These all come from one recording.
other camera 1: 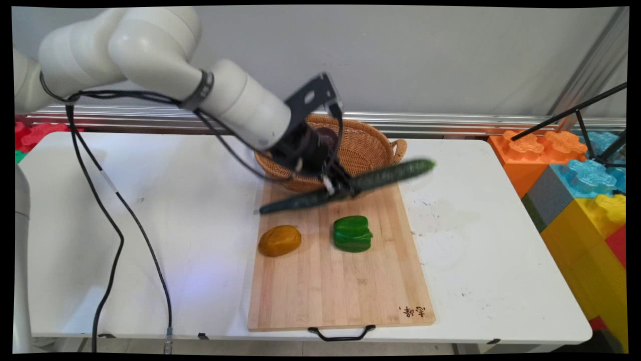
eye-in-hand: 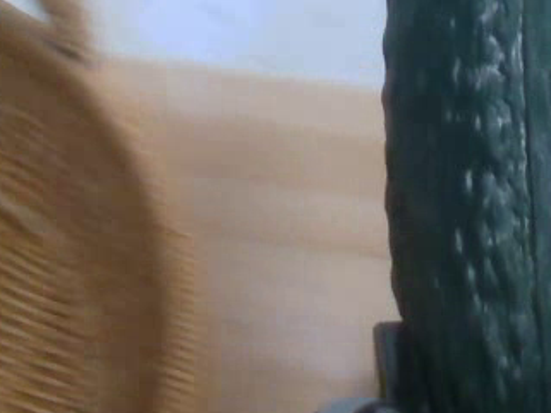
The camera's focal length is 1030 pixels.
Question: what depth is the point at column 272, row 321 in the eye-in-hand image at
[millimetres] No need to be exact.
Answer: 377 mm

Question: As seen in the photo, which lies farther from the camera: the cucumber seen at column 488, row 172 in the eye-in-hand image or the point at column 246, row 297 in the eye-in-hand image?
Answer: The point at column 246, row 297 in the eye-in-hand image

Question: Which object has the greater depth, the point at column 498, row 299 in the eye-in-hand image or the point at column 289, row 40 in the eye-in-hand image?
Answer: The point at column 289, row 40 in the eye-in-hand image

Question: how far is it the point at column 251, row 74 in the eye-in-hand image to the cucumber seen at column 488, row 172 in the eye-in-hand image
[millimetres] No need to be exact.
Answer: 271 mm

